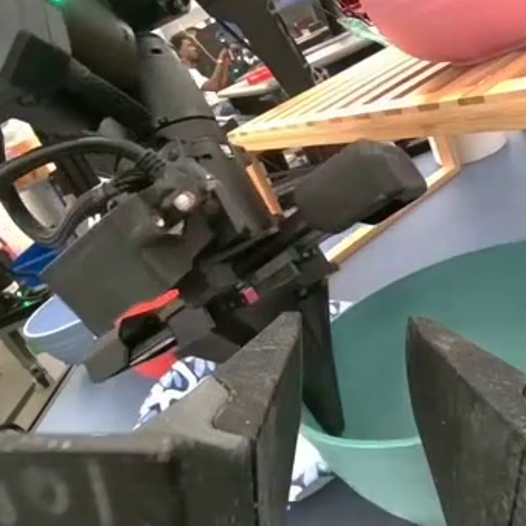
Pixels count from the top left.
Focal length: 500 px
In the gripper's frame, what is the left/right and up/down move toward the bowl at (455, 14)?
Right by 6.7 cm / up by 7.9 cm
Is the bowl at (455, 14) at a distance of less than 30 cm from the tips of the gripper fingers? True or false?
True
